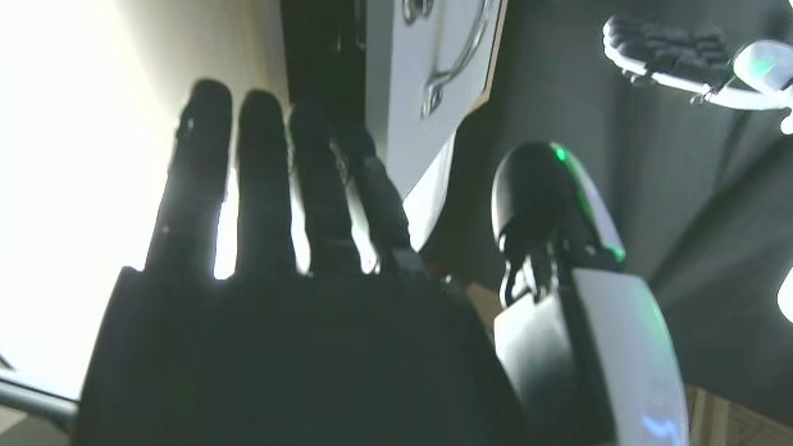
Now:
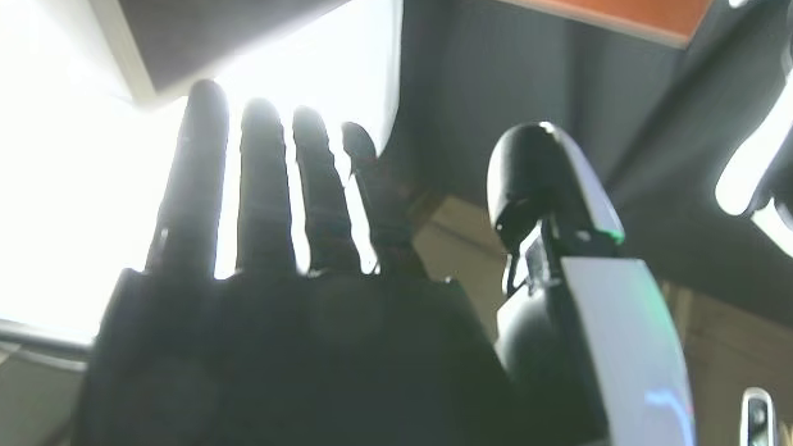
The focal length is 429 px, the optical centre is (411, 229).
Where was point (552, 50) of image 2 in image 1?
[595, 157]
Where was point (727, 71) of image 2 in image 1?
[767, 186]
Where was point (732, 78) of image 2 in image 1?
[772, 193]
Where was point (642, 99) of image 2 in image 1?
[683, 207]
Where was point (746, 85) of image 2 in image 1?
[787, 200]
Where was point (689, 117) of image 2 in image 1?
[731, 227]
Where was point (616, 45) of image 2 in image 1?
[658, 156]
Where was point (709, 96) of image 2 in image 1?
[750, 208]
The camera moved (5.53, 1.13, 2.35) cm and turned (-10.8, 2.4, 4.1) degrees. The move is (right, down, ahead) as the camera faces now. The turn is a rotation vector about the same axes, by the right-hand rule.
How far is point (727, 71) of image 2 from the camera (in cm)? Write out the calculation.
In image 1: (767, 186)
Lens distortion: too large to triangulate
Depth ~ 77.5 cm
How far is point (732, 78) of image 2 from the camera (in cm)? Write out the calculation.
In image 1: (772, 193)
Lens distortion: too large to triangulate
Depth ~ 78.0 cm
